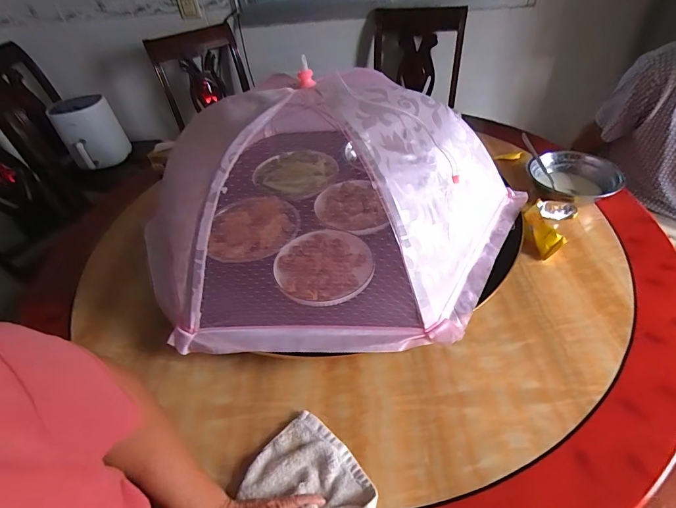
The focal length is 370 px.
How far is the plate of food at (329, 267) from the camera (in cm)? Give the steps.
Opposite edges: (273, 267), (374, 267)
Physical size ≈ 17.6 cm
Size in the image = 374 − 273 = 101 px
Distance from the camera = focal length × physical size / size in the image = 370 × 17.6 / 101 = 64.5 cm
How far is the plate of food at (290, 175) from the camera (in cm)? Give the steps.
Opposite edges: (253, 184), (338, 167)
Physical size ≈ 20.2 cm
Size in the image = √((338 − 253)² + (184 − 167)²) = 87 px
Distance from the camera = focal length × physical size / size in the image = 370 × 20.2 / 87 = 85.9 cm
